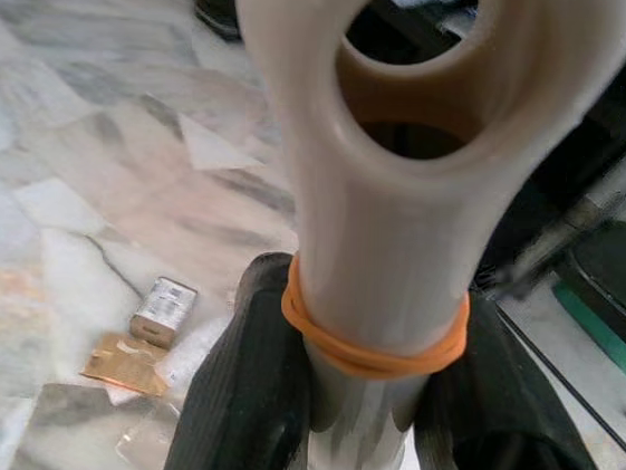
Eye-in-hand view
Q1. How far off is point <412, 252> from whoever took this picture?
A1. 6.7 cm.

Q2. How far are point <278, 322> and point <561, 257> from each other?
A2. 90.6 cm.

Q3. From the camera, how far is point <504, 75>?
A3. 6.4 cm.

